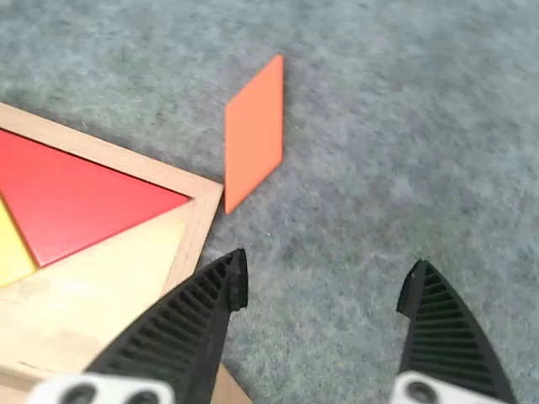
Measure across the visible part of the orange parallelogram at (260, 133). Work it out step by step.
Real span ≈ 2.8 cm
Endpoints: (224, 133), (283, 134)
Span in pixels = √((283 - 224)² + (134 - 133)²) = 59 px
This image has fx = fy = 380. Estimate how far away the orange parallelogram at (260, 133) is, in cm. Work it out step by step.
Distance = focal length · real span / span in pixels = 380 · 2.8 / 59 = 18.0 cm
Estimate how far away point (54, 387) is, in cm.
7.1
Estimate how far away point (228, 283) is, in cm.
11.5
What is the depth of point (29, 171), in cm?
16.7
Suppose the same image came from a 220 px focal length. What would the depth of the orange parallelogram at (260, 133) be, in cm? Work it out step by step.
Distance = focal length · real span / span in pixels = 220 · 2.8 / 59 = 10.4 cm
